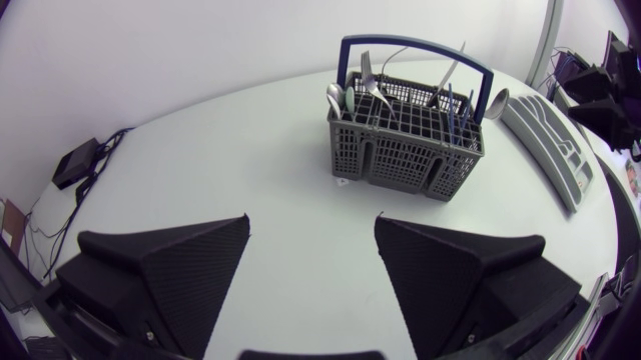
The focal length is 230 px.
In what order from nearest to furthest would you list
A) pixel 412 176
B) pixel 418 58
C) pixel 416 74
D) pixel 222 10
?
pixel 412 176 → pixel 222 10 → pixel 416 74 → pixel 418 58

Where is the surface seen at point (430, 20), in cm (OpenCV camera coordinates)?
(39.2, -47.0, 56.3)

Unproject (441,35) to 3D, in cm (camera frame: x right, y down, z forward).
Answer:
(46.0, -45.2, 61.3)

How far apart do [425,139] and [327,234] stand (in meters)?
0.186

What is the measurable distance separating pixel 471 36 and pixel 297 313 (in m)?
1.030

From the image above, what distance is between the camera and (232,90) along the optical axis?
0.596 meters

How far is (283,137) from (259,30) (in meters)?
0.296

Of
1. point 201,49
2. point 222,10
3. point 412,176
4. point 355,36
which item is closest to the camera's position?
point 355,36

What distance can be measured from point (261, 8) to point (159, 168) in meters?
0.444

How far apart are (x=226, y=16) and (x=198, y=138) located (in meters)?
0.304

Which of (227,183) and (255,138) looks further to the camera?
(255,138)

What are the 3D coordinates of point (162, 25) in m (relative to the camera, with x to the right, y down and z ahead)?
(-0.360, -0.334, 0.387)

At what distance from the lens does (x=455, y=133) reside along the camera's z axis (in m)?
0.266

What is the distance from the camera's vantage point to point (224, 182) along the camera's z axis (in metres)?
0.387

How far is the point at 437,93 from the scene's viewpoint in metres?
0.320

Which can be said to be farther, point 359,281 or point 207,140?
point 207,140

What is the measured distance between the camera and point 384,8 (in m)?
0.517

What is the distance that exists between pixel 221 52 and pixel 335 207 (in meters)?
0.470

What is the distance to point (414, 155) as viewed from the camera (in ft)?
0.927

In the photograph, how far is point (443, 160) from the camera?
26.6cm

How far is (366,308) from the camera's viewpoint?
0.781ft

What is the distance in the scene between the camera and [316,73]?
614 mm

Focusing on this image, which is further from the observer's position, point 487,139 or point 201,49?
point 201,49
